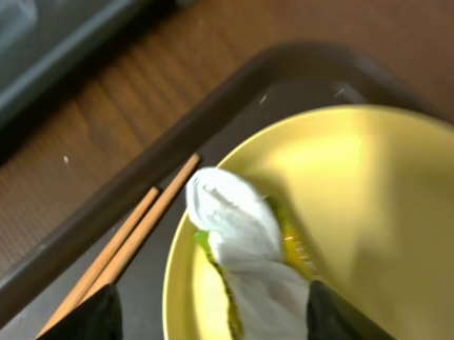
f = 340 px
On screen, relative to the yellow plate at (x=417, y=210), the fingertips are lower.
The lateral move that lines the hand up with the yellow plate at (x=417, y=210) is 10.9 cm to the right.
